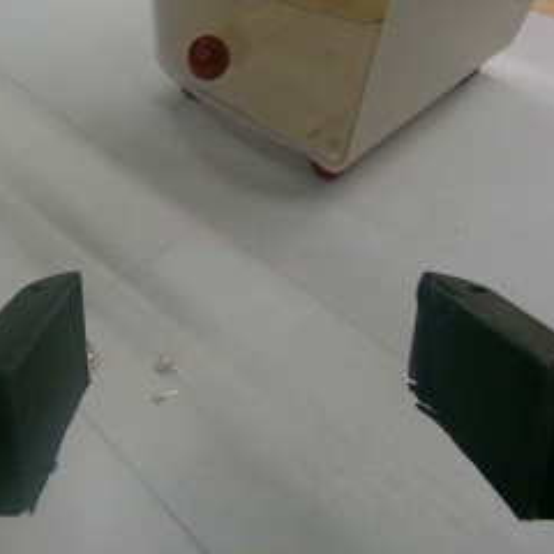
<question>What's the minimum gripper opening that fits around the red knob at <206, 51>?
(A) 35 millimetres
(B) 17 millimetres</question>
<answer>(B)</answer>
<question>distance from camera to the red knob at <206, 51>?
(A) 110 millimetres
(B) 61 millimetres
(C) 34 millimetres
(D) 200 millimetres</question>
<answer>(D)</answer>
